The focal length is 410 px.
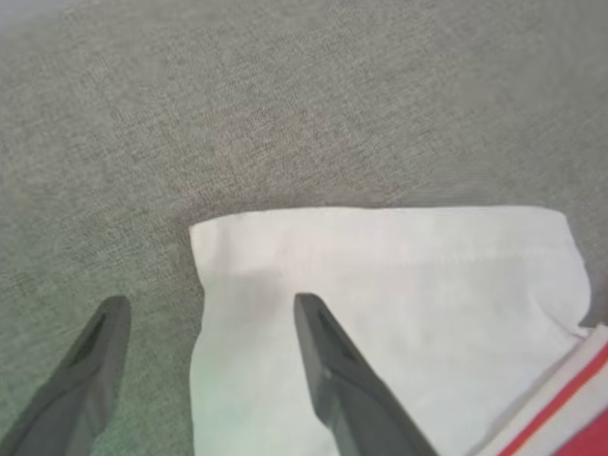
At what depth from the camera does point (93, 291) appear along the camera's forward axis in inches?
5.35

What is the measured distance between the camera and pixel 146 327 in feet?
0.452

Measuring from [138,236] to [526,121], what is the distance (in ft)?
0.608

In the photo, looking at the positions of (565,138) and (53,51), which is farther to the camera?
(565,138)

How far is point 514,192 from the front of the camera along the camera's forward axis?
0.655ft

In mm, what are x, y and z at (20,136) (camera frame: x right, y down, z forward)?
(-110, -37, 143)

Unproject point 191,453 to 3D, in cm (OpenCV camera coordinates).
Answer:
(-3.7, 7.7, 13.3)

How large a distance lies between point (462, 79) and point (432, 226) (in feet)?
0.262

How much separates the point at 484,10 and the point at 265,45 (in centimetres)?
12.3

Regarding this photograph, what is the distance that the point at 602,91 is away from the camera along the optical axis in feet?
0.779

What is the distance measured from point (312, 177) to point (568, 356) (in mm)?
120

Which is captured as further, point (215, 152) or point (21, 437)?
point (215, 152)

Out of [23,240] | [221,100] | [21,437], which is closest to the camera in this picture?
[21,437]

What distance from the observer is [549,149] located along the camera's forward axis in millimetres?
214

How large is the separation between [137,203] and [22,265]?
4.7 centimetres

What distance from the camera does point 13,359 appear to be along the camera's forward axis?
12.2 cm

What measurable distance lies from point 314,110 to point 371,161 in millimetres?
33

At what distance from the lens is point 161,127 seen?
16.1 cm

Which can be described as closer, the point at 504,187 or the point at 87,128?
the point at 87,128

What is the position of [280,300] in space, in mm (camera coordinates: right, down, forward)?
(-9, 27, 154)

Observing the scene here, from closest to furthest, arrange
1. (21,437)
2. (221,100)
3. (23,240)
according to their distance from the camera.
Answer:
1. (21,437)
2. (23,240)
3. (221,100)

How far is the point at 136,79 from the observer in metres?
0.163

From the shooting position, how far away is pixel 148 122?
0.525ft
